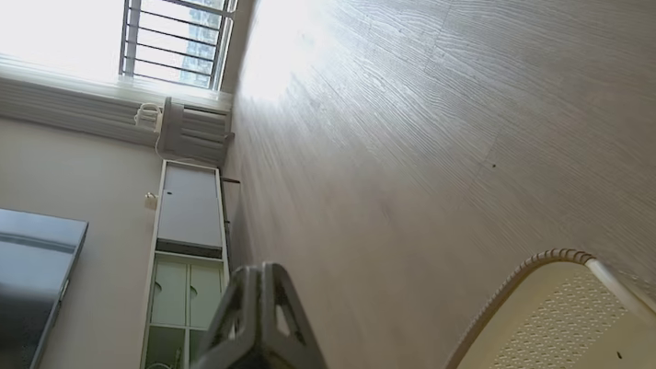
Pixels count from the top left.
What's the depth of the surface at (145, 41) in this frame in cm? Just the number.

352

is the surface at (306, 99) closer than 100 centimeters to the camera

no

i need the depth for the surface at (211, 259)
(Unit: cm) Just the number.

194

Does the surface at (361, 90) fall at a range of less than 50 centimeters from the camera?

no

